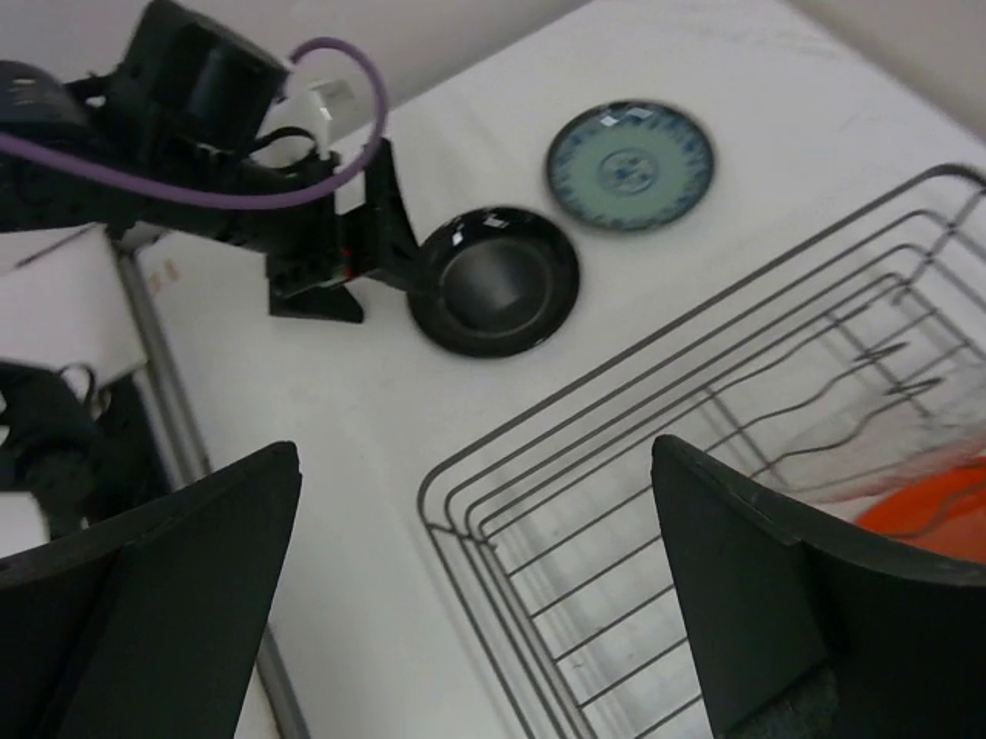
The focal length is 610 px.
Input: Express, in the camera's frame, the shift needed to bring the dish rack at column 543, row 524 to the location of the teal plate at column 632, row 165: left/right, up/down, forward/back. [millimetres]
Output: 90 millimetres right, then 298 millimetres up, then 110 millimetres forward
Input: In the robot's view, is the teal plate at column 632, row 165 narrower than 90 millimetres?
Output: No
